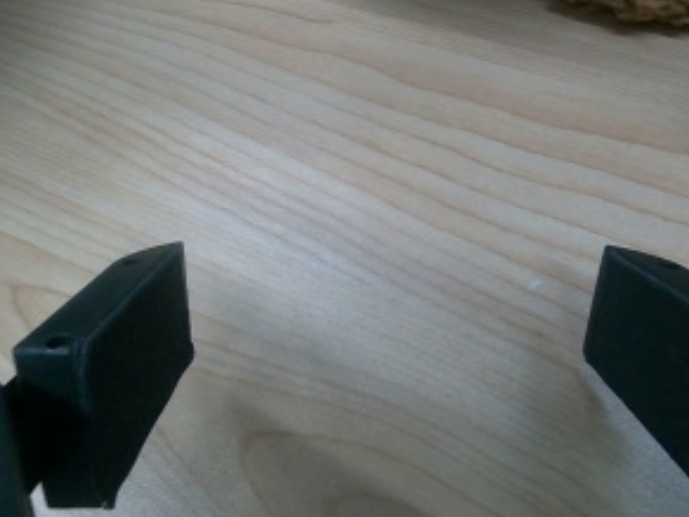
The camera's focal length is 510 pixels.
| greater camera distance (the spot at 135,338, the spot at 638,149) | The spot at 638,149 |
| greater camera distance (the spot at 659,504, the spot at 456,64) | The spot at 456,64 |
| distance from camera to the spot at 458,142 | 14.4 centimetres |
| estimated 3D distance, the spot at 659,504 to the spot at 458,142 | 9.5 centimetres |
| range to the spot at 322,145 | 14.8 centimetres |
